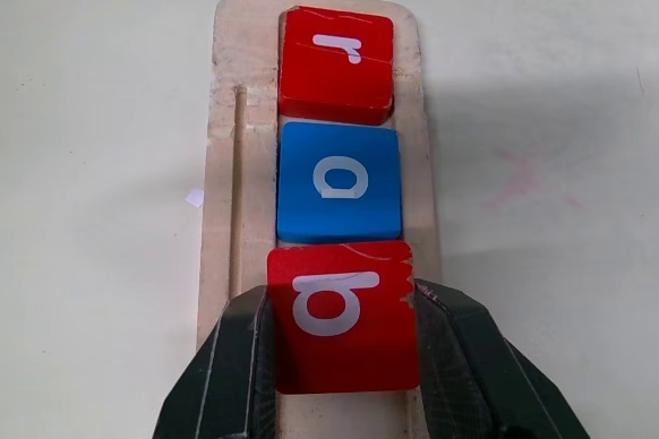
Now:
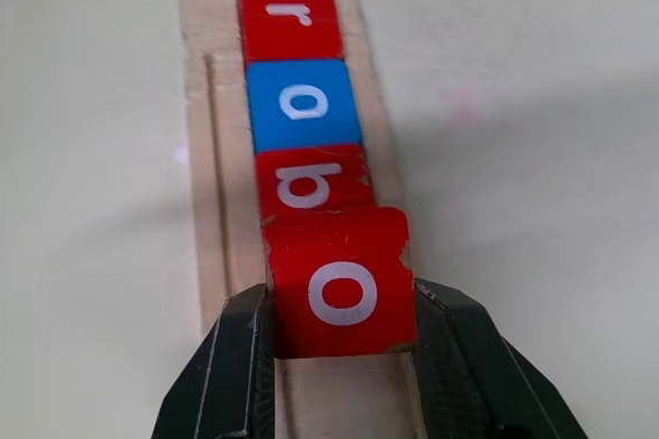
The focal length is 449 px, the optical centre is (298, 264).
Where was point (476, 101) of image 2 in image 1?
[539, 168]
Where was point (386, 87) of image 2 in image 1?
[437, 142]
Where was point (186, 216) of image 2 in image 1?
[193, 274]
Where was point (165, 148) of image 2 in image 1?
[180, 192]
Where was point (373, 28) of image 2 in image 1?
[431, 69]
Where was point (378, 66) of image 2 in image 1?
[431, 115]
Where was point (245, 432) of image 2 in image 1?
on the gripper
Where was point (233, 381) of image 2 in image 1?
on the gripper
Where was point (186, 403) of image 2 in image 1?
on the gripper
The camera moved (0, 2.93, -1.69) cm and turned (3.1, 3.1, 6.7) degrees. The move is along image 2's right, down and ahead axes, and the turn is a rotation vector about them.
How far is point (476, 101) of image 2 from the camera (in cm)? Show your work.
In image 1: (539, 168)
Lens distortion: small
Corrected for the turn = (539, 168) rotated by (-3.1, -3.1, -6.7) degrees = (495, 170)
Shift in y = 170 - 101 = 69 px
Pixels from centre = 170 - 264 = -94 px
Depth = (focal length * move down - pixels from centre * move ahead) / shift = (449 * 2.93 - (-94) * (-1.69)) / 69 = (1315.57 - 158.86) / 69 = 1156.71 / 69 = 16.8 cm
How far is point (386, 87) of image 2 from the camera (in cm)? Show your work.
In image 1: (437, 142)
Lens distortion: small
Corrected for the turn = (437, 142) rotated by (-3.1, -3.1, -6.7) degrees = (396, 156)
Shift in y = 156 - 87 = 69 px
Pixels from centre = 156 - 264 = -108 px
Depth = (focal length * move down - pixels from centre * move ahead) / shift = (449 * 2.93 - (-108) * (-1.69)) / 69 = (1315.57 - 182.52) / 69 = 1133.05 / 69 = 16.4 cm
